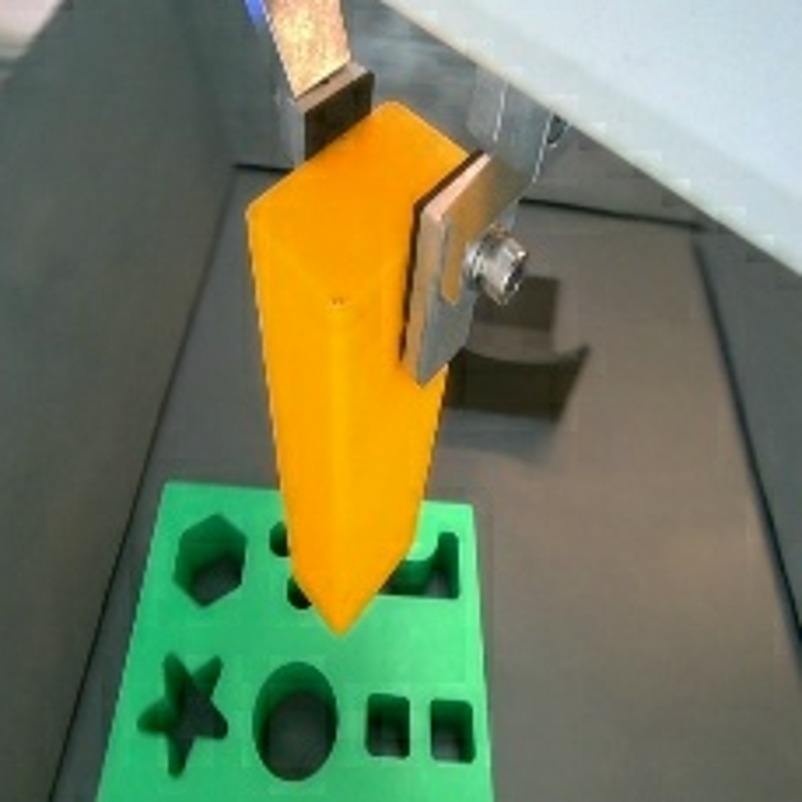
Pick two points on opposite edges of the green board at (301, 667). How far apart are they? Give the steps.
True span ≈ 22.4 cm
Endpoints: (127, 667), (481, 667)
Span in pixels = 481 − 127 = 354 px
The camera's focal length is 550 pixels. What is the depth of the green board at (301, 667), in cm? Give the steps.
Depth = focal length × true span ÷ span in pixels = 550 × 22.4 ÷ 354 = 34.8 cm
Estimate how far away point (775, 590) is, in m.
0.426
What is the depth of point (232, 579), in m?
0.418
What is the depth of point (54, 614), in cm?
37.7
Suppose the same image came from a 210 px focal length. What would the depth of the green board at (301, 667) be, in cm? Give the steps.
Depth = focal length × true span ÷ span in pixels = 210 × 22.4 ÷ 354 = 13.3 cm
